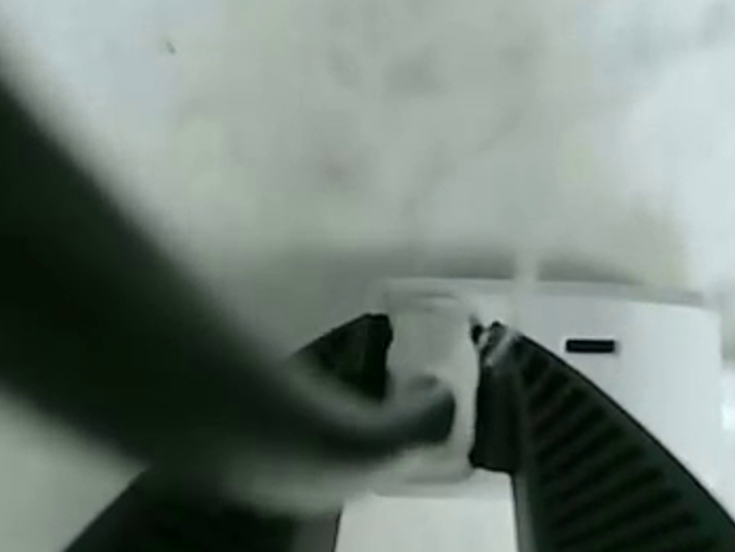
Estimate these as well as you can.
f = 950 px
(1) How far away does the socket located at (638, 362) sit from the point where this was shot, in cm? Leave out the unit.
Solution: 11.9
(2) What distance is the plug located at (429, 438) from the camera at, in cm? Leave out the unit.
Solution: 12.2
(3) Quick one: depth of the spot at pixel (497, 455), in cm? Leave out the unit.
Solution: 12.0
